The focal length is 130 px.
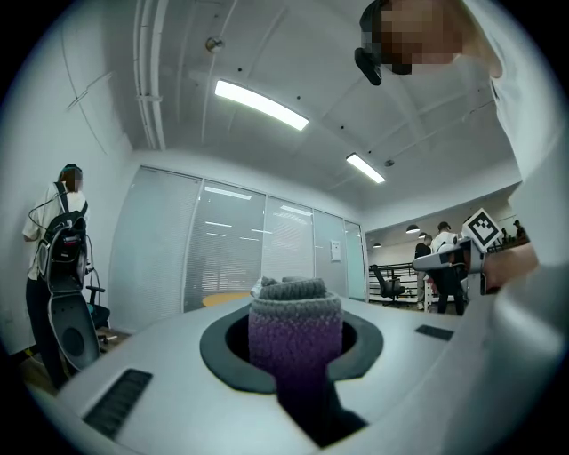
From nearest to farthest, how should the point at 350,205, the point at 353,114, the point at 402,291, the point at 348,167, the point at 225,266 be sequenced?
the point at 225,266
the point at 353,114
the point at 402,291
the point at 348,167
the point at 350,205

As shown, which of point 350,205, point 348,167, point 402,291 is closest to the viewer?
point 402,291

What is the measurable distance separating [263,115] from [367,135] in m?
2.246

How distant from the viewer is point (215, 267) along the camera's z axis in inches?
66.61

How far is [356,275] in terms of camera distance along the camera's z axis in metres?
3.230

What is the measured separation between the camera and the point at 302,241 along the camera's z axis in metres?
2.552

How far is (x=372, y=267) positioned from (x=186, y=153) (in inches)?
181.79

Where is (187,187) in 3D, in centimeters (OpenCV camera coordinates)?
(-149.4, -58.5, 170.9)

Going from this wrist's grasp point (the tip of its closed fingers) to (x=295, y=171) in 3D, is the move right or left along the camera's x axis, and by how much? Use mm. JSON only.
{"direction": "right", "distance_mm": 197}

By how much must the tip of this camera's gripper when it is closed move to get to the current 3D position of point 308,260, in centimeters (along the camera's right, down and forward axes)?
(42.3, 62.1, 240.7)

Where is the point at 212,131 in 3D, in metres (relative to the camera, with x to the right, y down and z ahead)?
(-1.423, -1.839, 2.087)

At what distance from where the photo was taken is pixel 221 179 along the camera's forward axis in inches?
78.94

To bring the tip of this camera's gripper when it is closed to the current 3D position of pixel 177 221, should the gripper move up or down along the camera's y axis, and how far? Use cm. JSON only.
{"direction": "up", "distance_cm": 11.1}

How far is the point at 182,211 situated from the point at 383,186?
4.893 metres

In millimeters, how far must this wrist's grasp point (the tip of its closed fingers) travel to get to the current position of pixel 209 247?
1954

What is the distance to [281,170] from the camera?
2719mm

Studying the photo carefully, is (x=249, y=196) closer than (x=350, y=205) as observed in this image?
Yes

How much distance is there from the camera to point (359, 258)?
3.467 m

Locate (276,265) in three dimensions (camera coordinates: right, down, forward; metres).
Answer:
(-0.159, 0.653, 2.164)

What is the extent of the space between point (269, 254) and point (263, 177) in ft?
4.716

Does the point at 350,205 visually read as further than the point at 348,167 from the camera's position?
Yes

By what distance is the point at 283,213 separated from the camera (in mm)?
2484

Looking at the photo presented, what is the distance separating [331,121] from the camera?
219.9cm

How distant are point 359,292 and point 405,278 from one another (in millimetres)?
1744

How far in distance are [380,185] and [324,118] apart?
272.9 cm

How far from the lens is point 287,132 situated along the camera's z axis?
2398 millimetres

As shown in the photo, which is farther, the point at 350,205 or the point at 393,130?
the point at 350,205
